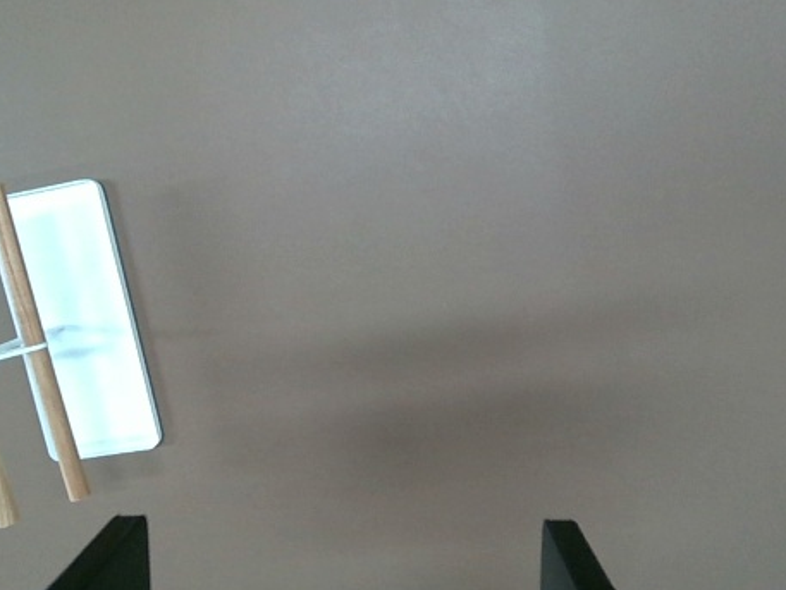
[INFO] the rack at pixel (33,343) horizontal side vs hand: left
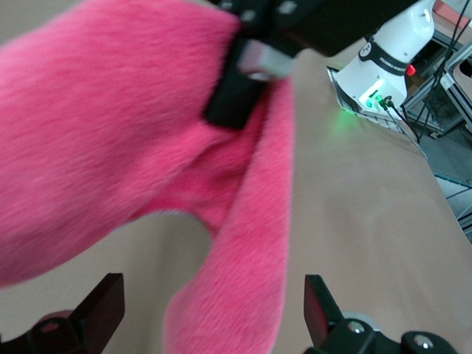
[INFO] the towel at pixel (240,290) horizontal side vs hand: right
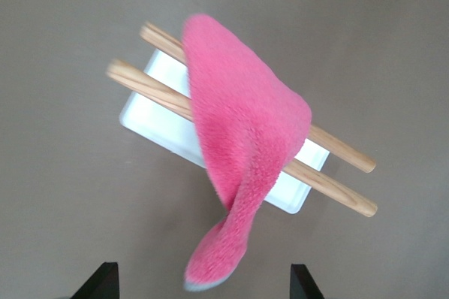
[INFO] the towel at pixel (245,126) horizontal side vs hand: right
